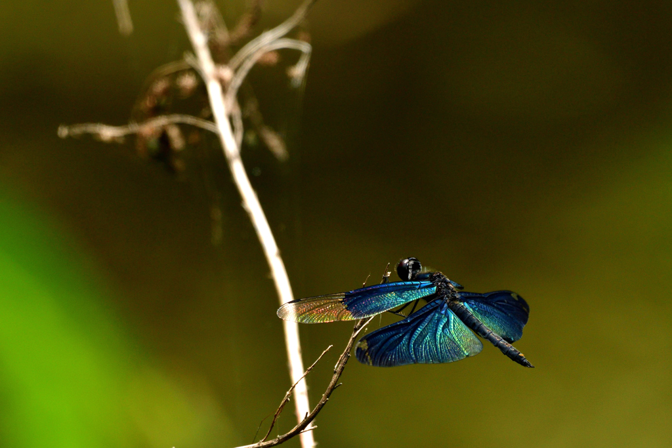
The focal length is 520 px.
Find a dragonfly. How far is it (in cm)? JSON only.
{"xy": [424, 324], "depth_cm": 12.0}
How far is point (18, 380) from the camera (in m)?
0.18
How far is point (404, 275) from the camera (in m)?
0.12
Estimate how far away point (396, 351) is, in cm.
11.1
